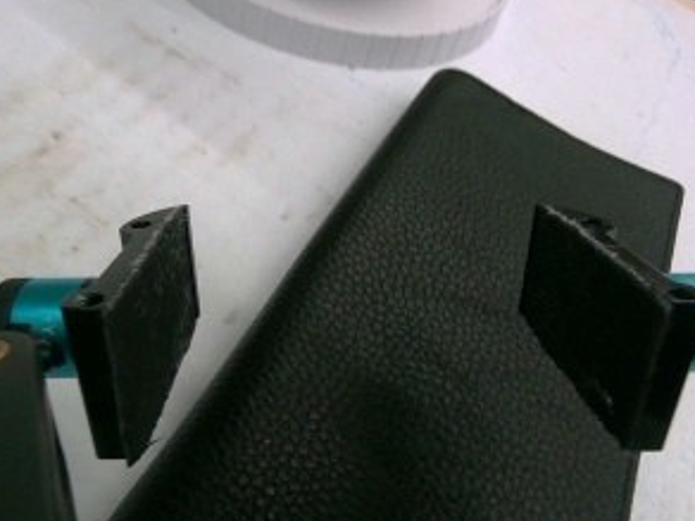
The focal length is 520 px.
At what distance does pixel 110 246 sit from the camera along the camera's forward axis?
137mm

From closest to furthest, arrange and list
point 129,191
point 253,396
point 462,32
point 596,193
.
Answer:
point 253,396, point 129,191, point 596,193, point 462,32

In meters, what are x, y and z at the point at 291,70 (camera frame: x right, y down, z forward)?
(-0.021, -0.071, 0.193)

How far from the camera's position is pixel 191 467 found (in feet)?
0.314

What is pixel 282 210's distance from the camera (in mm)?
157

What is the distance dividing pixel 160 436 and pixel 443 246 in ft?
0.284

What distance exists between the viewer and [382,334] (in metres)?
0.124

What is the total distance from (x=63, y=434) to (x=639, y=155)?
225mm

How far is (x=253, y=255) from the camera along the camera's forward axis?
14.6 cm

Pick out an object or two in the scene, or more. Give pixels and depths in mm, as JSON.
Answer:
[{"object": "black leather case", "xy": [410, 377], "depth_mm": 119}]

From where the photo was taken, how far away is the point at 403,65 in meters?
0.208

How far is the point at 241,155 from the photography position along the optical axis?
0.541 ft

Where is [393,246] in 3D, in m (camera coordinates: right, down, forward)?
(0.012, -0.004, 0.139)

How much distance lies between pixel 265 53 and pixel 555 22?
0.152 m

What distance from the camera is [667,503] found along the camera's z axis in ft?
0.450

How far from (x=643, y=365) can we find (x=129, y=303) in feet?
0.246

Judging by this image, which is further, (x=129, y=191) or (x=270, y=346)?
(x=129, y=191)
